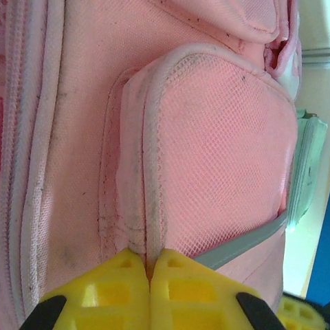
> the depth at the pale piping at (150, 206)?
8.9 cm
> Not the pixel distance, the real one: how far is the pale piping at (150, 206) from the surface at (132, 296)?
3.1 cm
> Which is closer to the camera if you compare the surface at (105, 206) and the surface at (11, 57)?
The surface at (11, 57)
> Give the depth of the surface at (196, 289) relative to the camera.
7.3 cm
> Find the depth of the surface at (132, 296).
6.4 cm
